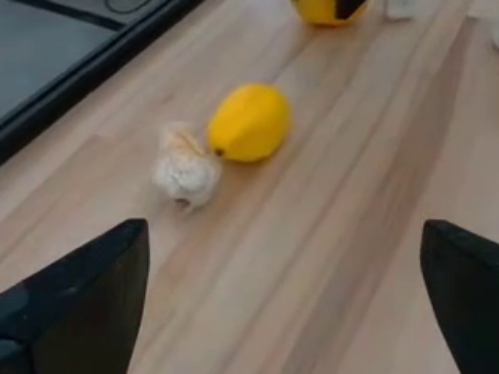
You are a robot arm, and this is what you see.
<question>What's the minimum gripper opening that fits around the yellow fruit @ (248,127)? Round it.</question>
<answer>about 0.05 m</answer>
